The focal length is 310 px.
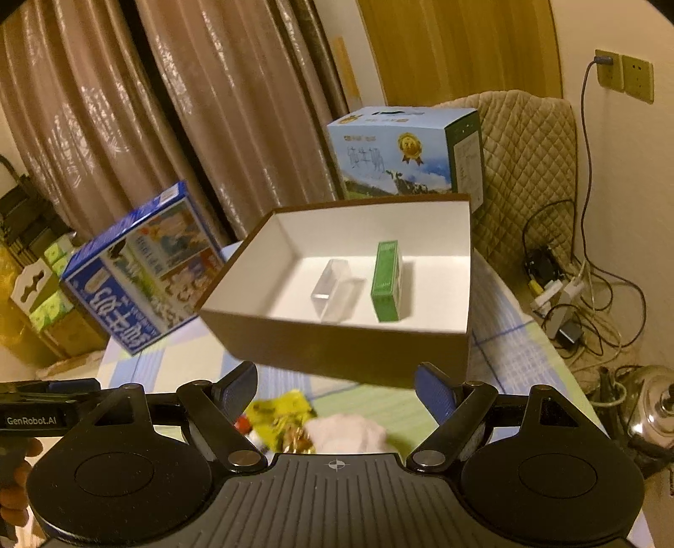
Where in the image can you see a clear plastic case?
[333, 285]

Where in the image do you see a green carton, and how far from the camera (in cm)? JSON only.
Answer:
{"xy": [386, 281], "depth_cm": 41.7}

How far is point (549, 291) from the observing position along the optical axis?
68.6 cm

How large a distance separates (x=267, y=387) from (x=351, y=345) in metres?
0.169

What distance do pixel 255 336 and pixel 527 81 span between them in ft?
2.690

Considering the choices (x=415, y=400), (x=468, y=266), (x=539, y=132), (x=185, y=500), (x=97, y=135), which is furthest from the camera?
(x=97, y=135)

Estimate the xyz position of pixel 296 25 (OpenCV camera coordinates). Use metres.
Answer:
(-0.170, -1.122, 0.968)

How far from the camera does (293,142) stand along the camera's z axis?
1.428 metres

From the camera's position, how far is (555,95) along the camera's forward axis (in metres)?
0.552

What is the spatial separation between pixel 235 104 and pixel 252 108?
0.277ft

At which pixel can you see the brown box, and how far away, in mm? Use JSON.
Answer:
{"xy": [337, 346], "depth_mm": 330}

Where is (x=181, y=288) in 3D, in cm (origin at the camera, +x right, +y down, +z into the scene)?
(-28.3, -0.7, 52.8)

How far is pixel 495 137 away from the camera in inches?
23.00

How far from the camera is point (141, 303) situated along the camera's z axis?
19.68 inches

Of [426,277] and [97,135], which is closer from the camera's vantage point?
[426,277]

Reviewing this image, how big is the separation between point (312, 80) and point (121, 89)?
938 mm

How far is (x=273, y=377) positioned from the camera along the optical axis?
428 millimetres

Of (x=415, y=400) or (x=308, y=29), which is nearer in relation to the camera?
(x=415, y=400)

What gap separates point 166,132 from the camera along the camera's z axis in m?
1.225

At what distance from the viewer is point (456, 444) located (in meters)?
0.061
